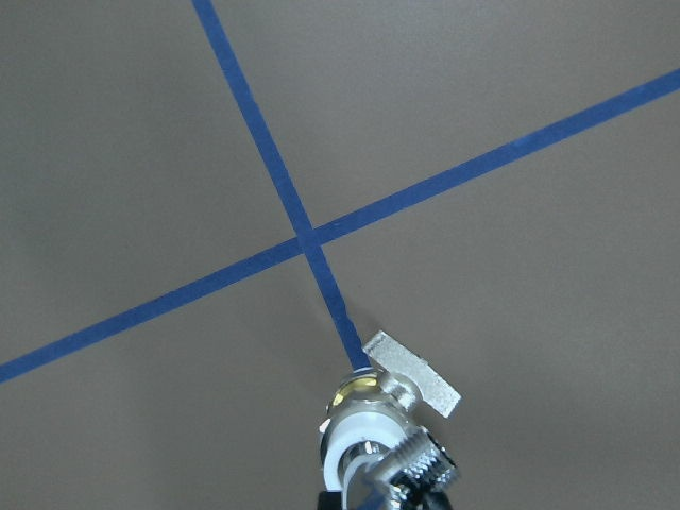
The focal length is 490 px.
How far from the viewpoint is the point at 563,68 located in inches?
10.18

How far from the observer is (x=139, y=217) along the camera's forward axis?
11.10 inches

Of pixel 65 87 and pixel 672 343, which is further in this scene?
pixel 65 87

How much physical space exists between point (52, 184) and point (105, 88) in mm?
64

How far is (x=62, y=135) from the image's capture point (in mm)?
285

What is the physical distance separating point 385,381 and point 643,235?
0.16 meters

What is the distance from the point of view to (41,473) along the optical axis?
29.1cm

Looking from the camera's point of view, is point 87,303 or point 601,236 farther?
point 87,303

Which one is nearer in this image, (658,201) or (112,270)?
(658,201)

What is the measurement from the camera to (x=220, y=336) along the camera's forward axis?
0.916ft

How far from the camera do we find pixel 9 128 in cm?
28.8

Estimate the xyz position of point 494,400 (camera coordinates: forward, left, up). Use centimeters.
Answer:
(26.5, -8.4, -8.0)

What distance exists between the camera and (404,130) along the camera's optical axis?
267mm

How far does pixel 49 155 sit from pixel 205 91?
0.10m

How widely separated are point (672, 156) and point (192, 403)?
11.52 inches

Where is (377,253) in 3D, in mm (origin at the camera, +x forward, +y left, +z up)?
(270, -21, 0)

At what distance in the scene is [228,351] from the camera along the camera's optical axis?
0.28 m

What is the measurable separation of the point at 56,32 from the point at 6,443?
0.807 feet

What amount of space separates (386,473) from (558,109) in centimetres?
20.9

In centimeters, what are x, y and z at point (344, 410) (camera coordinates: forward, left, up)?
(19.8, -0.2, -6.4)

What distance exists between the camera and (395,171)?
0.880 ft
